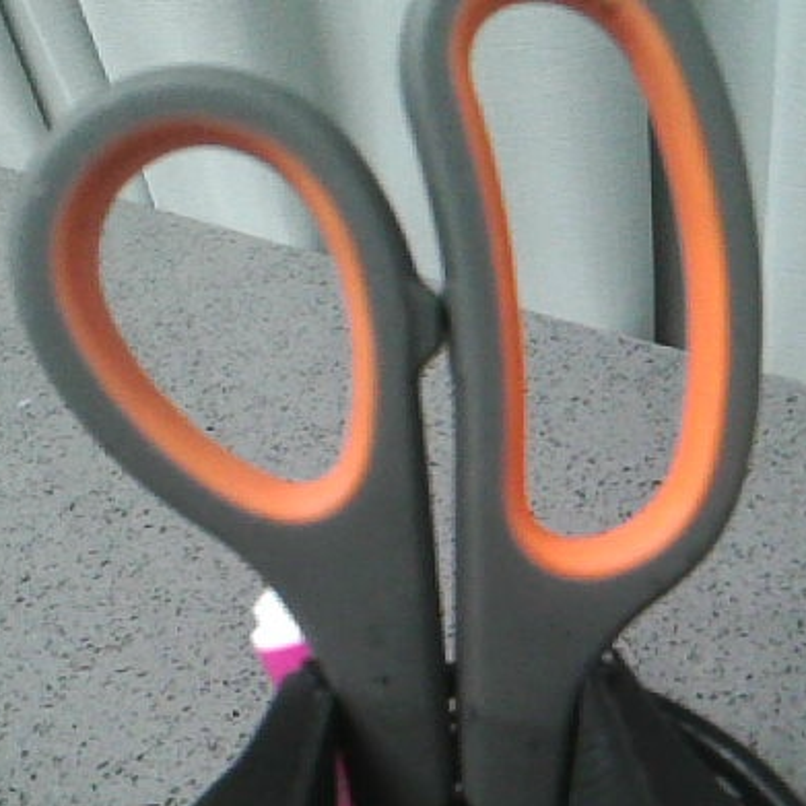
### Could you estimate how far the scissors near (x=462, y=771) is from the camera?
0.109m.

